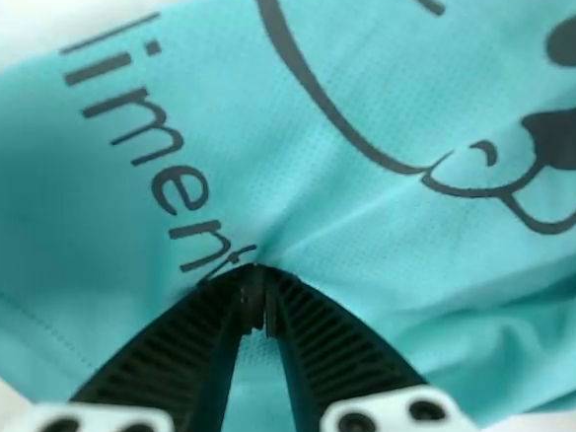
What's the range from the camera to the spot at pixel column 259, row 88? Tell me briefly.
The camera sees the spot at pixel column 259, row 88 at a depth of 4.0 in.
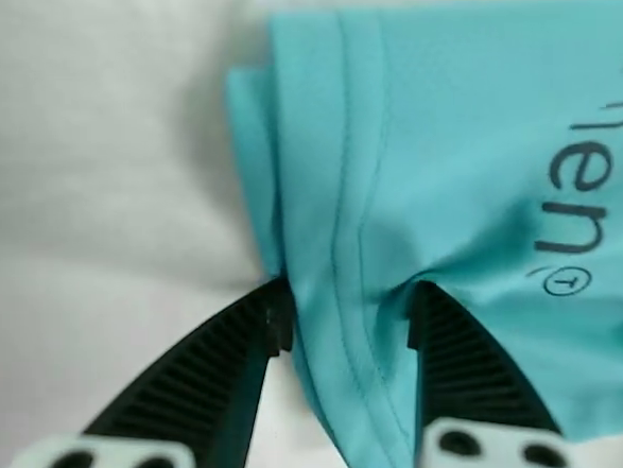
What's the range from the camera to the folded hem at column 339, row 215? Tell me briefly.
The camera sees the folded hem at column 339, row 215 at a depth of 4.3 in.
